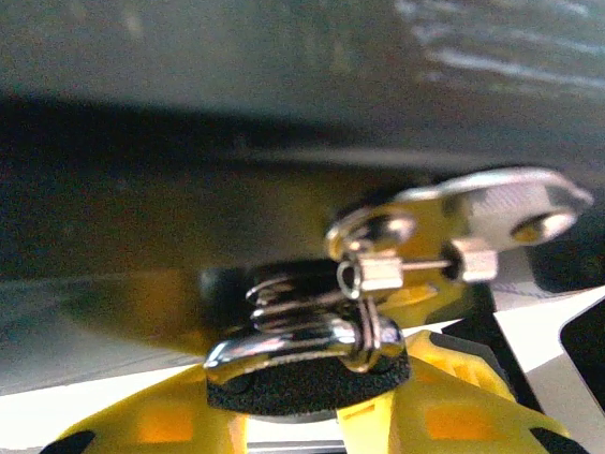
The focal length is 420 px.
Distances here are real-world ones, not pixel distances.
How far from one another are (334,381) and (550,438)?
0.03m

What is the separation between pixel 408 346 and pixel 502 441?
0.07 m

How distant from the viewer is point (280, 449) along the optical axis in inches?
2.30

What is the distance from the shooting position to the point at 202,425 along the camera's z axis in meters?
0.07

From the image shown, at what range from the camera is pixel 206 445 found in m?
0.06

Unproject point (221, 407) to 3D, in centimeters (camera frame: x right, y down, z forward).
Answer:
(-1.3, 2.9, 6.8)

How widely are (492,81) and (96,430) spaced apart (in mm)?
70

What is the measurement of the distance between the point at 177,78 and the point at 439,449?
57 mm

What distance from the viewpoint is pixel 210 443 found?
0.204 feet

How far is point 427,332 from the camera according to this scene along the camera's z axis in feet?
0.45

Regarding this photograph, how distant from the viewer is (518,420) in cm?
6.5

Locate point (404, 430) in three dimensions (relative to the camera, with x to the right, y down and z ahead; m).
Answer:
(0.016, 0.031, 0.064)

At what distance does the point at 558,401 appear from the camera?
15.4 centimetres

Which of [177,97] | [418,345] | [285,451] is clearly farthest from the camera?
[418,345]

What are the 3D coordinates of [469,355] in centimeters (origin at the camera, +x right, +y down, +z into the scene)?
(5.8, 4.5, 14.5)

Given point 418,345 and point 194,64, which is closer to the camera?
point 194,64

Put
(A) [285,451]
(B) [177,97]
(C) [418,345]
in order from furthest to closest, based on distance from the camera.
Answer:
(C) [418,345] → (A) [285,451] → (B) [177,97]

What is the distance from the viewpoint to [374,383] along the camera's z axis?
0.222ft

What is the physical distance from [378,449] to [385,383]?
12 millimetres

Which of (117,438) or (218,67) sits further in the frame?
(117,438)

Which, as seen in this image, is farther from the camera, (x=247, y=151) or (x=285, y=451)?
(x=285, y=451)

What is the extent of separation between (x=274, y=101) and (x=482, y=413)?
0.193ft

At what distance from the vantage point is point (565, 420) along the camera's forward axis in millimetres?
149
